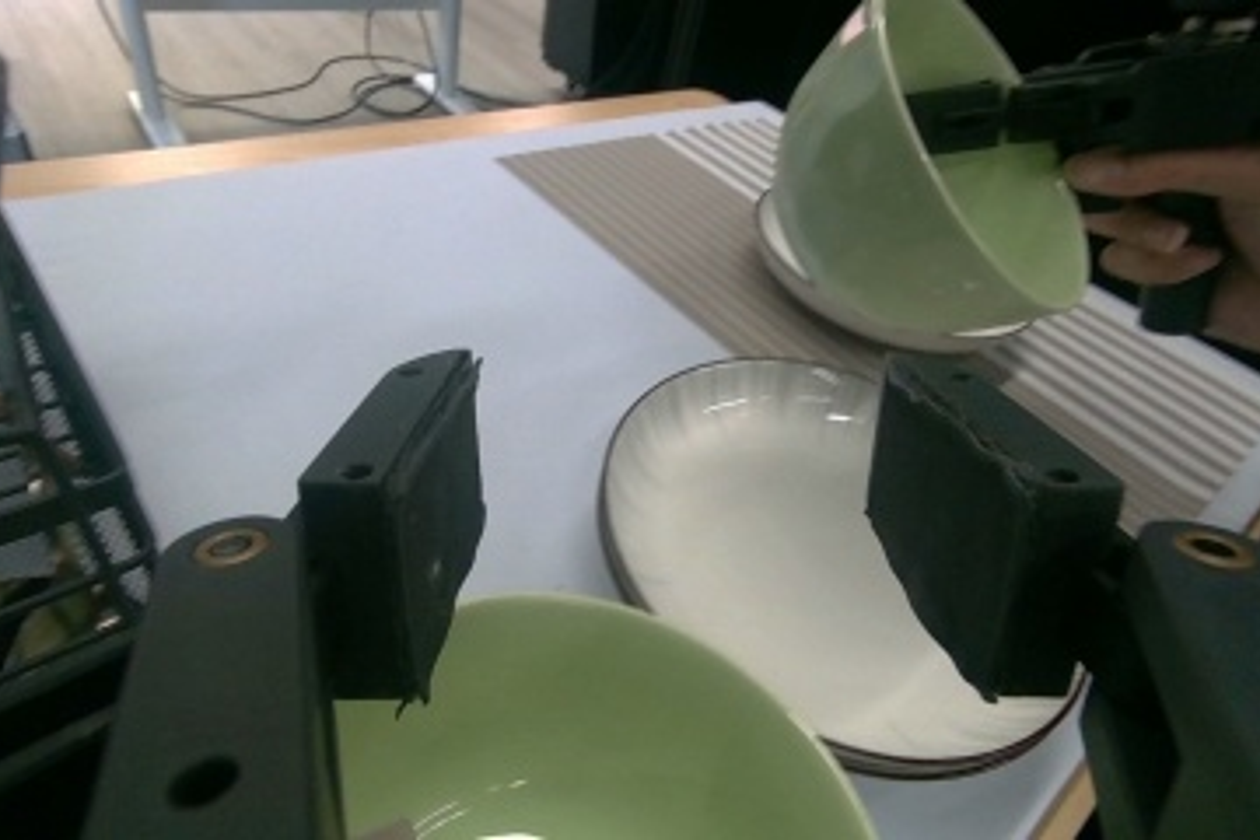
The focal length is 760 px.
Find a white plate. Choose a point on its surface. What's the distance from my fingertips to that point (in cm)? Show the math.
Where the fingertips would meet: at (693, 469), depth ≈ 11.4 cm
White plate: at (740, 544), depth ≈ 29.7 cm
Ahead = object depth - fingertip depth = 29.7 - 11.4 = 18.3 cm
Right of the fingertips ≈ 3.4 cm
Down from the fingertips ≈ 4.1 cm
Total distance = sqrt(ahead^2 + right^2 + down^2) = sqrt(18.3^2 + 3.4^2 + 4.1^2) = 19.1 cm
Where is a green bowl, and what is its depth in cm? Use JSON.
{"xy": [596, 733], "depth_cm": 19.5}
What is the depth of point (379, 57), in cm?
231.3
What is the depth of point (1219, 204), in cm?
26.8
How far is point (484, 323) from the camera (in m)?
0.39
